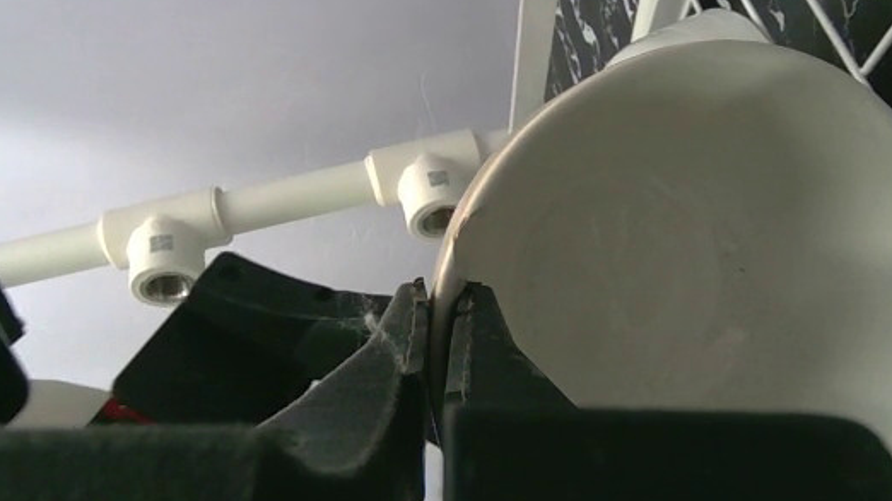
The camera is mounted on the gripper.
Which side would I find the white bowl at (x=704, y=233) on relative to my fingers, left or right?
The white bowl at (x=704, y=233)? right.
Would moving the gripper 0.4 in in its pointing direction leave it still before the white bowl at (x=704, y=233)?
Yes.
